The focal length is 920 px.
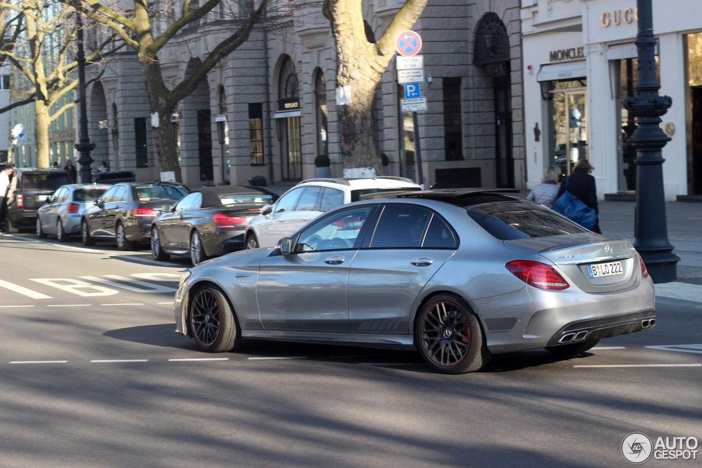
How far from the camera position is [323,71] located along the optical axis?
35.1m

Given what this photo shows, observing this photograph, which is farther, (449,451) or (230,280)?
(230,280)

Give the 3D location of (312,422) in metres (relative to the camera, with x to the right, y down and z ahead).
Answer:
(-0.24, 1.17, 5.75)

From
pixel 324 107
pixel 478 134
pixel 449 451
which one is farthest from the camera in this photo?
pixel 324 107

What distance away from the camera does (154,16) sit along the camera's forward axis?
29.2 meters

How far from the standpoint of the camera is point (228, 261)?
8.29 metres

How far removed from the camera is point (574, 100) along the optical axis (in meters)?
25.3

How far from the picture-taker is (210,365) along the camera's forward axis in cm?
772

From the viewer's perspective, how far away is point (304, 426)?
5.66 meters

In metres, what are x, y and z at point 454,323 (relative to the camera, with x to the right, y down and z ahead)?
(0.77, 0.66, 6.81)

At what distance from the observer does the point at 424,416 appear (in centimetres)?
579

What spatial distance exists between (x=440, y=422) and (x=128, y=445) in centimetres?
187

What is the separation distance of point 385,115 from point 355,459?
1051 inches

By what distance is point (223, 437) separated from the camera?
215 inches

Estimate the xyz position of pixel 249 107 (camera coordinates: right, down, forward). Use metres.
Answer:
(-4.62, -5.73, 41.81)

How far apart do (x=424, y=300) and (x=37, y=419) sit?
2.87 metres

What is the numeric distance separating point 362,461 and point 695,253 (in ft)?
35.0

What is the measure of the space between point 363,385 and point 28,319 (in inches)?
209

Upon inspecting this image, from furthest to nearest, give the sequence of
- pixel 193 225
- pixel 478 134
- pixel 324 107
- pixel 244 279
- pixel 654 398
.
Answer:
pixel 324 107 → pixel 478 134 → pixel 193 225 → pixel 244 279 → pixel 654 398

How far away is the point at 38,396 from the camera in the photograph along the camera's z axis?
663 centimetres

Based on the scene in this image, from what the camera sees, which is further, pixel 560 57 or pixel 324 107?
pixel 324 107

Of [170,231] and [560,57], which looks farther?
[560,57]

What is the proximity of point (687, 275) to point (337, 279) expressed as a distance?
6697mm
